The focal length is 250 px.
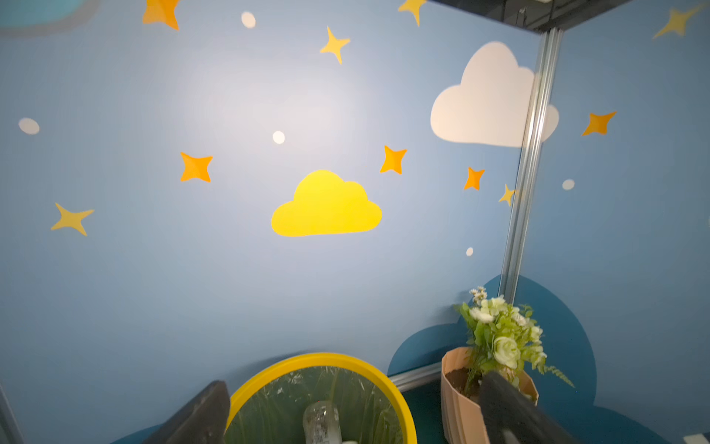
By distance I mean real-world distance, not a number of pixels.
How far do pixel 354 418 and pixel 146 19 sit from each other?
65.0cm

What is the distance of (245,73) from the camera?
0.415 metres

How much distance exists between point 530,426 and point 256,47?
0.532 m

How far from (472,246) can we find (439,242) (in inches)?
4.66

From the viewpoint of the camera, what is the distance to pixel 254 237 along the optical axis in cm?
48.6

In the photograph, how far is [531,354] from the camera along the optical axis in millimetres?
538

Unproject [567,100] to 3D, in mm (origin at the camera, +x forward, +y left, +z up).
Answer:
(603, -522, 326)

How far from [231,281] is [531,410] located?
1.666 feet

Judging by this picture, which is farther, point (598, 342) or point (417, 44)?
point (598, 342)

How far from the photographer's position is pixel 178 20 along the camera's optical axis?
37.0cm

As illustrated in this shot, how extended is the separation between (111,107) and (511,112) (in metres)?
0.822

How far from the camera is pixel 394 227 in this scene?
23.50 inches

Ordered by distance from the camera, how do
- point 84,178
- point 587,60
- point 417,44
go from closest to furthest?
point 84,178
point 417,44
point 587,60

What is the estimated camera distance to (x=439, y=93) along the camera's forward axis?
1.819 feet

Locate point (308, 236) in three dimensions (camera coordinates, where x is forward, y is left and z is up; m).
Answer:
(0.525, 0.089, 0.015)

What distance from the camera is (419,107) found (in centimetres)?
54.5

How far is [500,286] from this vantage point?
794mm

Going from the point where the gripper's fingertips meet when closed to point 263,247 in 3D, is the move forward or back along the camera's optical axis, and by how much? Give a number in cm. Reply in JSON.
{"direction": "forward", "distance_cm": 40.3}

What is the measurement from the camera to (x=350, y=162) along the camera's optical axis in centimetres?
51.8

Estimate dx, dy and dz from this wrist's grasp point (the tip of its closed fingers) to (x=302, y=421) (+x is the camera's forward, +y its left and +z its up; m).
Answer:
(0.344, 0.083, -0.236)

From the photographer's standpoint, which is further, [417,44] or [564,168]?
[564,168]

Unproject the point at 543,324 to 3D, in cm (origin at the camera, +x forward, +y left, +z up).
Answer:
(69.6, -53.7, -20.6)

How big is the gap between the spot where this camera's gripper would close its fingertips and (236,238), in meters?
0.441

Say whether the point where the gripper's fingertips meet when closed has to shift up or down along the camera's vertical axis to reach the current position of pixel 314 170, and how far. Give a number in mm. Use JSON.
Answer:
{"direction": "up", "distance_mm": 188}

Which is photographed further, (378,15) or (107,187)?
(378,15)

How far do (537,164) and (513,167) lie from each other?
0.186 ft

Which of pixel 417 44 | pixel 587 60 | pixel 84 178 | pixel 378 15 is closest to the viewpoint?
pixel 84 178
